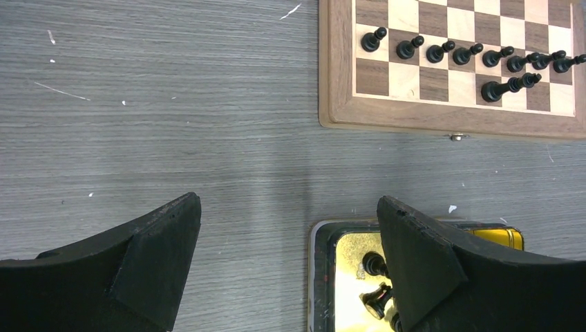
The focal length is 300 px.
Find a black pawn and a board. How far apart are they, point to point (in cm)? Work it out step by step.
Black pawn: at (408, 45), depth ≈ 25.4 cm
Board: at (385, 93), depth ≈ 25.2 cm
Gap in the image plane ≈ 4.6 cm
Depth gap = 25.4 - 25.2 = 0.2 cm
Distance = √(gap in the image plane² + depth gap²) = √(4.6² + 0.2²) = 4.6 cm
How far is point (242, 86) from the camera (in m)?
0.249
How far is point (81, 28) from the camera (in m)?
0.222
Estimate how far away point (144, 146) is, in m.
0.229
